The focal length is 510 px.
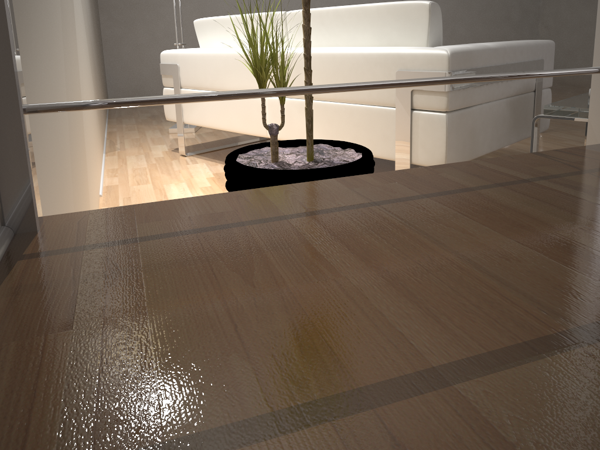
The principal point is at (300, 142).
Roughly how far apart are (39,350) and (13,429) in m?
0.07

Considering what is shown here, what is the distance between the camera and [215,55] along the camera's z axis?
246 cm

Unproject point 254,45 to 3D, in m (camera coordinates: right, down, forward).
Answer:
(-0.11, -0.23, 1.20)

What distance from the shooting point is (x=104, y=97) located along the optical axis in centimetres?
413

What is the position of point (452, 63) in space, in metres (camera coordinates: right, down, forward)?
(0.48, -0.25, 1.61)

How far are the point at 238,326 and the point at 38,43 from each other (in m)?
0.72

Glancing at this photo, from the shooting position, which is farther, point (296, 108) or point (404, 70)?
point (296, 108)

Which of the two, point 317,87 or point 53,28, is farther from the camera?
point 53,28

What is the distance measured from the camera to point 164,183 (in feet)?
7.57

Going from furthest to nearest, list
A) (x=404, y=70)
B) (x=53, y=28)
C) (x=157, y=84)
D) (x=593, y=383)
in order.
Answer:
(x=157, y=84) → (x=404, y=70) → (x=53, y=28) → (x=593, y=383)

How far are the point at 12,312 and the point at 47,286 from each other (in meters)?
0.04

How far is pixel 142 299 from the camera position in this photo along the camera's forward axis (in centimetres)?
36

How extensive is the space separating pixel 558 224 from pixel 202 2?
19.0ft

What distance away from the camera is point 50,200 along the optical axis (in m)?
0.80

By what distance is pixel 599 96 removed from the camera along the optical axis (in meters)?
0.73

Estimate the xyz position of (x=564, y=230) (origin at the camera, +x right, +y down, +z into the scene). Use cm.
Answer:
(23, 8, 46)

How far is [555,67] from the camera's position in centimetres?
729

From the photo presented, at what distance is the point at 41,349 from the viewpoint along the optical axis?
302mm

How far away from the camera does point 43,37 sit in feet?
3.01

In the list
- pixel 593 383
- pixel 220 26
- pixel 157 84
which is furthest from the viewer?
pixel 157 84

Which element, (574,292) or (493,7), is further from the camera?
(493,7)

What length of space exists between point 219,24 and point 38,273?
234 cm

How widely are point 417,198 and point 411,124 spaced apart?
1.21m
